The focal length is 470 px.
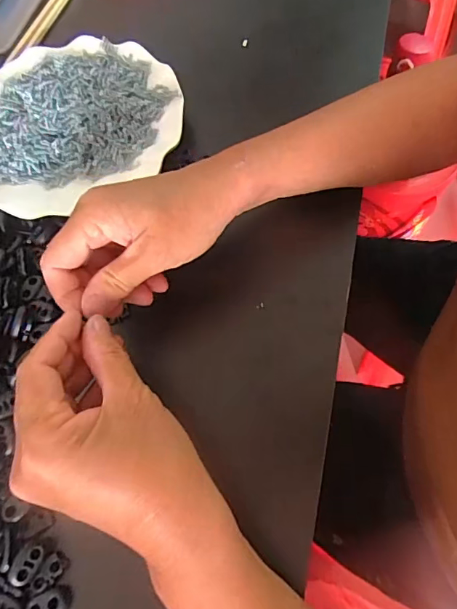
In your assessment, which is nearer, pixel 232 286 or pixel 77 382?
pixel 77 382

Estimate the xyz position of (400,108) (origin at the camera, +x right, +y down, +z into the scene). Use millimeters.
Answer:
(119, -135, 299)

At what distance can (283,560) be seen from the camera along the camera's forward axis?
1.126 ft

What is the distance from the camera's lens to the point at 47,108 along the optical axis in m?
0.385

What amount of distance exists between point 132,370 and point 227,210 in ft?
0.346

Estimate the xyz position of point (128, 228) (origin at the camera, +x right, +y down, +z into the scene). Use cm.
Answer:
(-5.6, -4.5, 26.7)

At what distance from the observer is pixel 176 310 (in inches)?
15.52

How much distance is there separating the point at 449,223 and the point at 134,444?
1.068 meters

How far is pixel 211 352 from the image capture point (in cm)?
40.2

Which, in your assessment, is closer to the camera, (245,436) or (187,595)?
(187,595)

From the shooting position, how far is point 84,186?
1.253ft

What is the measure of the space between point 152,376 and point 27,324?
105mm

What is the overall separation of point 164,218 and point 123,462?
0.126m

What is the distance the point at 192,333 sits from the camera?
0.399 metres

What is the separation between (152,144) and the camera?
1.224 feet

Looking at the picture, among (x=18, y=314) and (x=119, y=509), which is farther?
(x=18, y=314)

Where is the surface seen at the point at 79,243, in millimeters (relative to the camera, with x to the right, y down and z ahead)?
(-83, -36, 268)

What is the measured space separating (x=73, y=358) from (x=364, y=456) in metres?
0.356

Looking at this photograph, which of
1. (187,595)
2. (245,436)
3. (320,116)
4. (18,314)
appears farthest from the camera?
(245,436)

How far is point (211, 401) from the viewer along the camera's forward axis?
397 mm

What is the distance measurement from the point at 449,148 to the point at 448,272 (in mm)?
219

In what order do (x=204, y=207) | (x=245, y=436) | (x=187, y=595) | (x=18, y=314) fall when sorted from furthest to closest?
(x=245, y=436)
(x=18, y=314)
(x=204, y=207)
(x=187, y=595)

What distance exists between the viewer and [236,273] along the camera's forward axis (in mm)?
396
